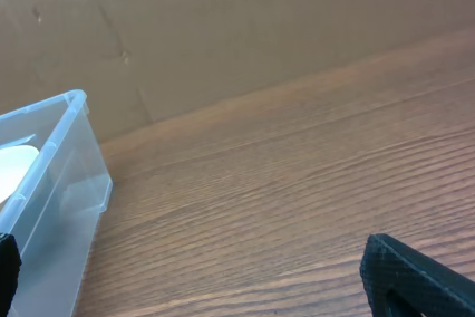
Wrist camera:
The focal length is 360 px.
Please estimate how far the container at pixel (56, 205) lies ahead of the gripper tips along its pointing axis. Tell me briefly. 0.20 metres from the fingertips.
To grab the container at pixel (56, 205), do I steer left or right? Tell me briefly. Left!
